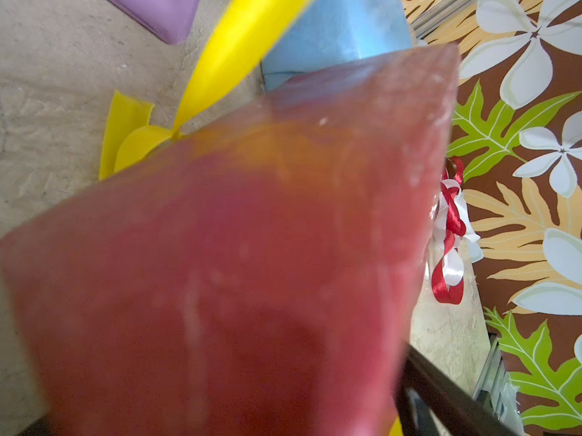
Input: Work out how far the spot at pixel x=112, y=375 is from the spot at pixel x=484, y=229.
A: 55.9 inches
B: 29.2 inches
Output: B
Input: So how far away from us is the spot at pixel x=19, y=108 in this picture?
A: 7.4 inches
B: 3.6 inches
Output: B
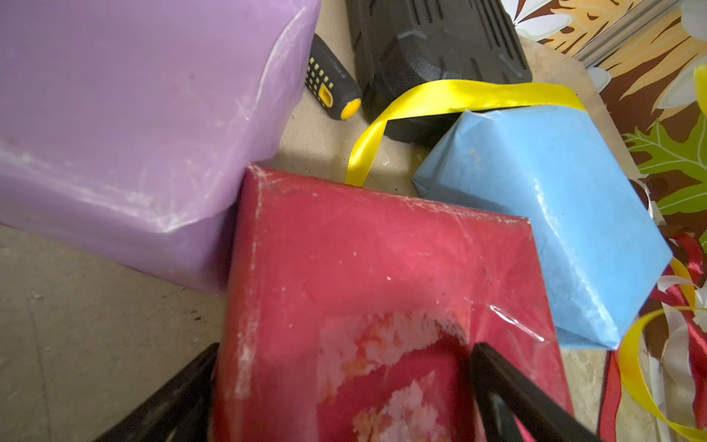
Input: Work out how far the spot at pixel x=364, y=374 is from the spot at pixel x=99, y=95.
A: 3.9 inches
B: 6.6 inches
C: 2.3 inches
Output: A
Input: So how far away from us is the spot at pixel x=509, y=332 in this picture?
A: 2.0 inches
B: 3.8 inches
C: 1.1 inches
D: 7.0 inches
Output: B
